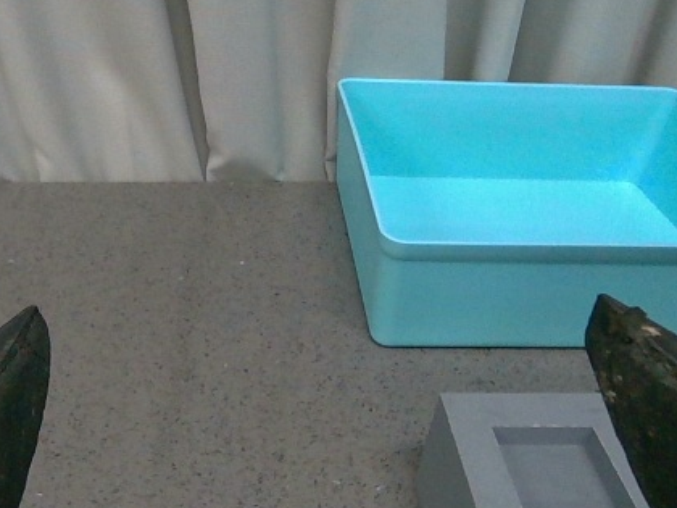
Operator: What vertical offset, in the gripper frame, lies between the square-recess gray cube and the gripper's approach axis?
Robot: Shift 19.3 cm down to line up.
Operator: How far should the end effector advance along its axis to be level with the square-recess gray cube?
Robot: Around 10.5 cm forward.
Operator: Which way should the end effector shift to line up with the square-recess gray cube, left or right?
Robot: The square-recess gray cube? right.
